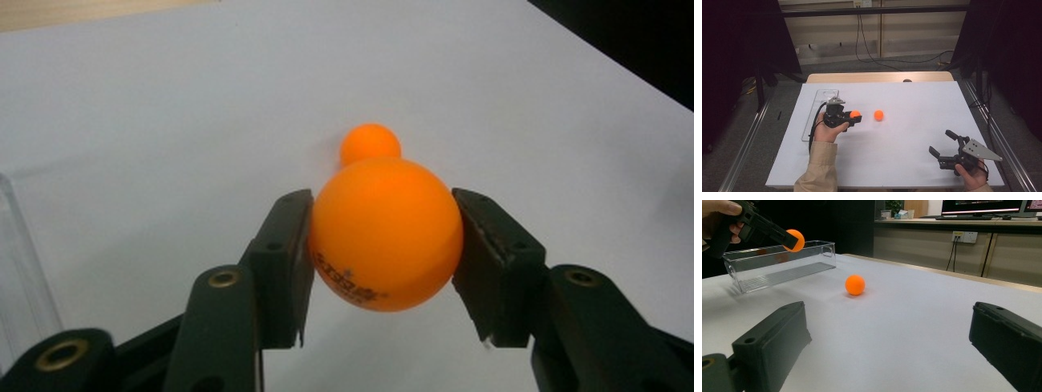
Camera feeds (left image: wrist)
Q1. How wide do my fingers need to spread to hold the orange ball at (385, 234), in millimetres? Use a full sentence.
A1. From the image, the width of the orange ball at (385, 234) is estimated at 32 millimetres.

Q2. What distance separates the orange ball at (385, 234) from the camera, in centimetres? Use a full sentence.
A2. The orange ball at (385, 234) has a depth from the camera of 6.7 centimetres.

